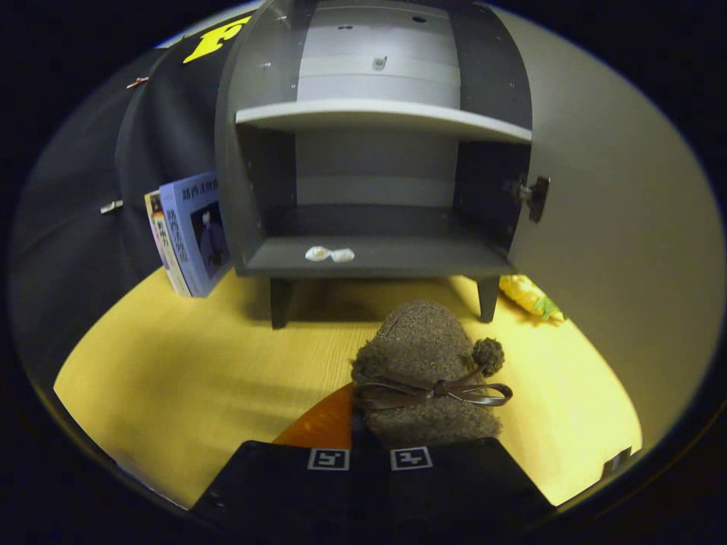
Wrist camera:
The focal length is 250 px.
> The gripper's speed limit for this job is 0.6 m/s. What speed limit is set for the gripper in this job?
The gripper's speed limit is 0.6 m/s.
> closer one? the brown fuzzy shoe at [424, 372] / the spot at [318, 253]
Tell me briefly.
Going with the brown fuzzy shoe.
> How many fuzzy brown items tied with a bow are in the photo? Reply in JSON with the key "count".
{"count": 1}
> depth of the shoe cabinet at [376, 160]
Tell me briefly.
47.7 centimetres, roughly.
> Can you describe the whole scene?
A small grey cabinet with short legs stands open on a yellow wooden surface, with a fuzzy brown item in front of it by the gripper. Books stand to the left of the cabinet, and a yellow packet is partly visible to its right. Dark fabric hangs in the background on the left.
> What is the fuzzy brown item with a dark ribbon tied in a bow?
It looks like a soft, fuzzy slipper or shoe.
> Is the gap between the camera and the spot at [265, 179] smaller than 43 centimetres? Return a boolean.
True
